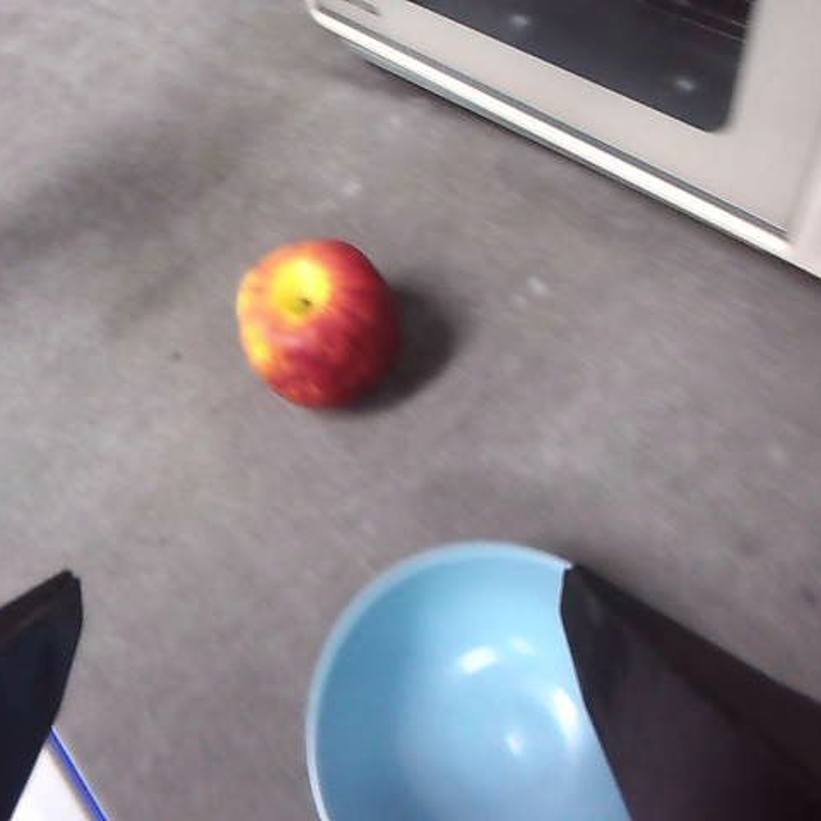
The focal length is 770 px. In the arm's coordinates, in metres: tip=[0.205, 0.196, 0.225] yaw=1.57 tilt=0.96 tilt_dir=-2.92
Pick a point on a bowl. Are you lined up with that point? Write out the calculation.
Bowl: at (462, 686)
Going straight down, the gripper lands at: (475, 761)
Error right in the picture ~ -0.002 m
Error up in the picture ~ 0.025 m
Picture right, in the arm's axes = (cos(yaw), sin(yaw)) = (cos(1.57), sin(1.57)) = (0.001, 1.000)
Picture up, in the arm's axes = (-sin(yaw), cos(yaw)) = (-1.000, 0.001)
Move = error right * picture right + error up * picture up = -0.002 * (0.001, 1.000) + 0.025 * (-1.000, 0.001) = (-0.025, -0.002) m
Target = tip + move = (0.205, 0.196) + (-0.025, -0.002) = (0.180, 0.194) m
Length of the move = sqrt((-0.025)**2 + (-0.002)**2) = 0.025 m
Lined up (within 0.02 m)? 0.025 >= 0.02, so no
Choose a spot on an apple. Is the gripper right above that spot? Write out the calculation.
Apple: at (317, 324)
Going straight down, the gripper lands at: (475, 761)
Error right in the picture ~ -0.043 m
Error up in the picture ~ 0.161 m
Picture right, in the arm's axes = (cos(yaw), sin(yaw)) = (cos(1.57), sin(1.57)) = (0.001, 1.000)
Picture up, in the arm's axes = (-sin(yaw), cos(yaw)) = (-1.000, 0.001)
Move = error right * picture right + error up * picture up = -0.043 * (0.001, 1.000) + 0.161 * (-1.000, 0.001) = (-0.161, -0.043) m
Target = tip + move = (0.205, 0.196) + (-0.161, -0.043) = (0.044, 0.153) m
Length of the move = sqrt((-0.161)**2 + (-0.043)**2) = 0.167 m
Lined up (within 0.02 m)? 0.167 >= 0.02, so no
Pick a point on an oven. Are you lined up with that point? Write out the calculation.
Oven: at (650, 88)
Going straight down, the gripper lands at: (475, 761)
Error right in the picture ~ 0.102 m
Error up in the picture ~ 0.234 m
Picture right, in the arm's axes = (cos(yaw), sin(yaw)) = (cos(1.57), sin(1.57)) = (0.001, 1.000)
Picture up, in the arm's axes = (-sin(yaw), cos(yaw)) = (-1.000, 0.001)
Move = error right * picture right + error up * picture up = 0.102 * (0.001, 1.000) + 0.234 * (-1.000, 0.001) = (-0.234, 0.102) m
Target = tip + move = (0.205, 0.196) + (-0.234, 0.102) = (-0.029, 0.298) m
Length of the move = sqrt((-0.234)**2 + 0.102**2) = 0.255 m
Lined up (within 0.02 m)? 0.255 >= 0.02, so no
